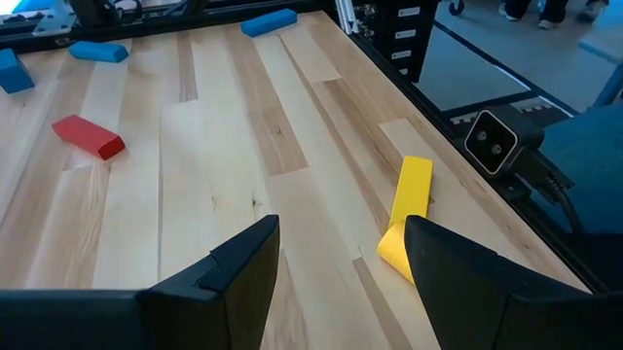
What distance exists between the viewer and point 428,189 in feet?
0.820

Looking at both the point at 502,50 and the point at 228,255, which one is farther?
the point at 502,50

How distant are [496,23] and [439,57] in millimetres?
784

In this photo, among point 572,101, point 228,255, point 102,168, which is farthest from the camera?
point 572,101

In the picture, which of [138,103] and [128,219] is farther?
[138,103]

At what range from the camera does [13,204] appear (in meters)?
0.265

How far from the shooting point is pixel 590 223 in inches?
21.10

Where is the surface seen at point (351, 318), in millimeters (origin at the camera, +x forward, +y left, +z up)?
(197, -24, -88)

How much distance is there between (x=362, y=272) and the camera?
0.218m

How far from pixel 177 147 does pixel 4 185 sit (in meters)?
0.150

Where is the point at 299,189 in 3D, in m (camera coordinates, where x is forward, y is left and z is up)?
(0.272, 0.013, -0.009)

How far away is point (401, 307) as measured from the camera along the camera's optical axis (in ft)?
0.659

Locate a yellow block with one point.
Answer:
[409,210]

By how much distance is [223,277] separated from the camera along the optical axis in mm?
64

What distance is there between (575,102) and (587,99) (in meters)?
0.083

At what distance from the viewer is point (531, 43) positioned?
214.2cm

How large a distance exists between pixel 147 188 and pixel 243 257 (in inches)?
9.46

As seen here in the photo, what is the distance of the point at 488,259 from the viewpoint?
73 millimetres
